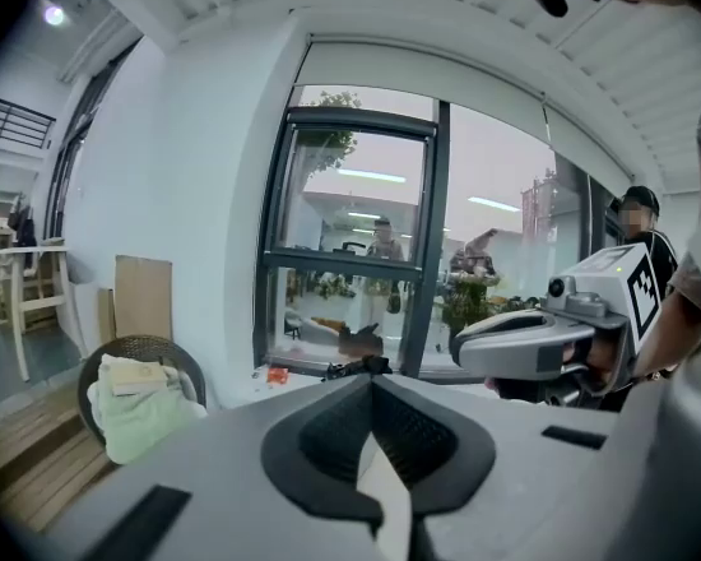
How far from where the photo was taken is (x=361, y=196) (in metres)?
1.017

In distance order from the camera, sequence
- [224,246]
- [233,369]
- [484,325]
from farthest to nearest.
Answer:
[233,369] > [224,246] > [484,325]

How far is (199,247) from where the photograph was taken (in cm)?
74.6

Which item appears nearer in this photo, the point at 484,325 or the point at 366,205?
the point at 484,325

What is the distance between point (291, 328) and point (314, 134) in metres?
1.200

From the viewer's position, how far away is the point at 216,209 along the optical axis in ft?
2.369

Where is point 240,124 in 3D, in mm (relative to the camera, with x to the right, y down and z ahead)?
(-511, -700, 675)

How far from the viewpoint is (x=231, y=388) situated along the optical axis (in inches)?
31.64

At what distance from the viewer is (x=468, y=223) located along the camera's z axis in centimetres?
99.8

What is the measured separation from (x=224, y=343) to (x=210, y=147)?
2.970 feet

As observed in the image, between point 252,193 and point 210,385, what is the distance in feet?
3.240

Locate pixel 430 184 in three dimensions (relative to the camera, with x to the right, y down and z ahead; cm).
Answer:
(42.9, -53.5, 94.0)

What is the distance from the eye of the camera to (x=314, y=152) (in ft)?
3.272

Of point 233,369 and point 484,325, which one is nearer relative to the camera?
point 484,325

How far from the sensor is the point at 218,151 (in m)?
0.694

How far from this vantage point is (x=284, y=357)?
3.753 feet

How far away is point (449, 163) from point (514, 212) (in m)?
0.573

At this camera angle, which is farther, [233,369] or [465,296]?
[465,296]

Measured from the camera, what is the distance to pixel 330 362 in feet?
3.748

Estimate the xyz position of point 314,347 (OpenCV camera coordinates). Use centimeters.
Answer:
(-24.2, 43.8, 122.1)

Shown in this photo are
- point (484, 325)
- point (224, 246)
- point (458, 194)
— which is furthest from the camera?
point (458, 194)

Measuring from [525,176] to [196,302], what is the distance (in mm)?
2086

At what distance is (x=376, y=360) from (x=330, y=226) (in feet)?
2.436
